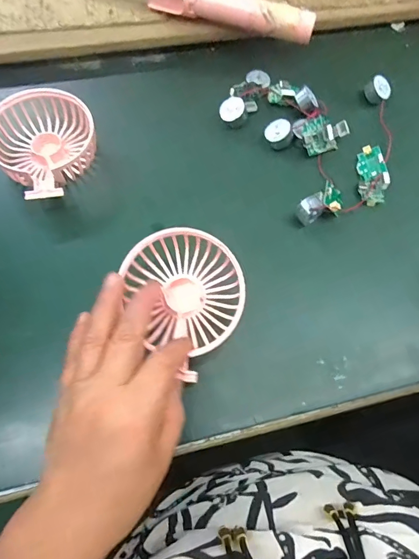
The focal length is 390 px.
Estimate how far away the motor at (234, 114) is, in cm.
37.4
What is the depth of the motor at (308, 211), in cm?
33.6
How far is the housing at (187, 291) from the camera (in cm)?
29.1
